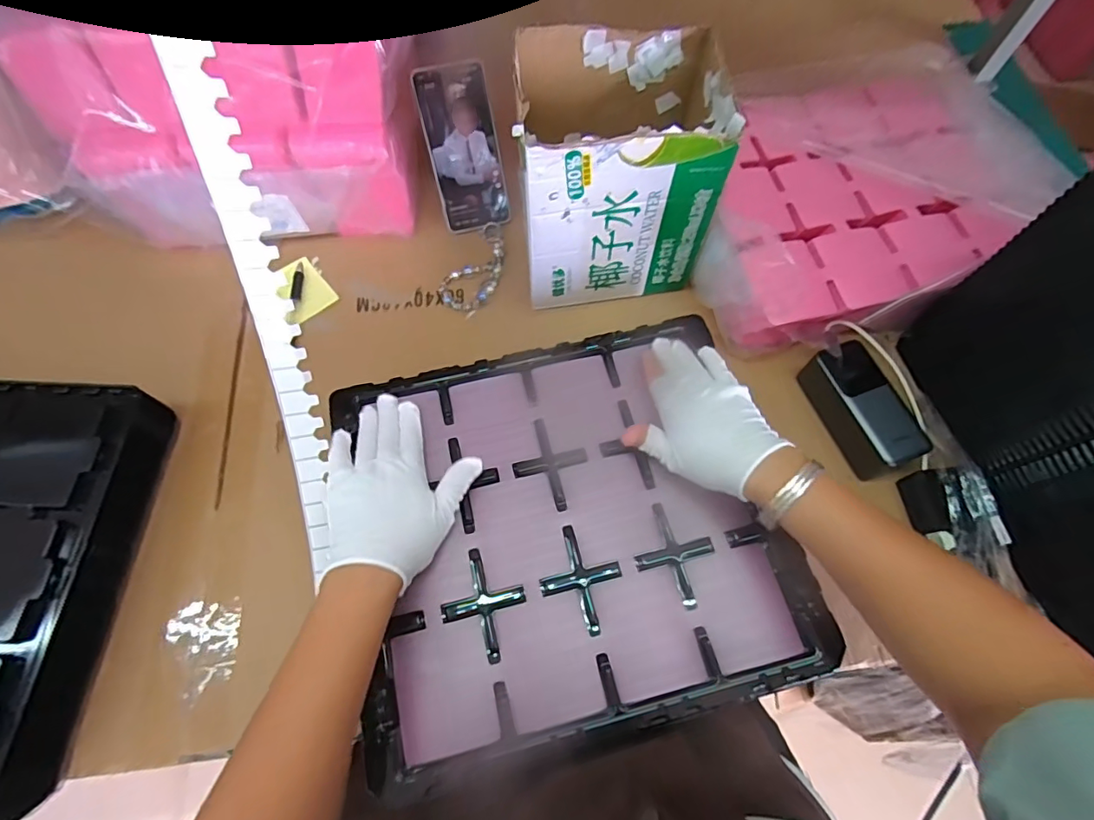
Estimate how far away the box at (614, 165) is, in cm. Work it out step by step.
Opposite edges: (606, 27), (606, 301)
Physical span across the line of sight ≈ 27.7 cm
Span in pixels = 301 − 27 = 274 px
Focal length ≈ 520 px
Depth = focal length × physical span ÷ span in pixels = 520 × 27.7 ÷ 274 = 52.6 cm
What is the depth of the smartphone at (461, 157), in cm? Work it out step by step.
Opposite edges: (443, 65), (480, 229)
Physical span across the line of sight ≈ 19.1 cm
Span in pixels = √((480 − 443)² + (229 − 65)²) = 168 px
Depth = focal length × physical span ÷ span in pixels = 520 × 19.1 ÷ 168 = 59.1 cm
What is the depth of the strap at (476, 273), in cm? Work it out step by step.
Opposite edges: (501, 229), (441, 304)
Physical span across the line of sight ≈ 11.3 cm
Span in pixels = √((501 − 441)² + (304 − 229)²) = 96 px
Depth = focal length × physical span ÷ span in pixels = 520 × 11.3 ÷ 96 = 61.2 cm
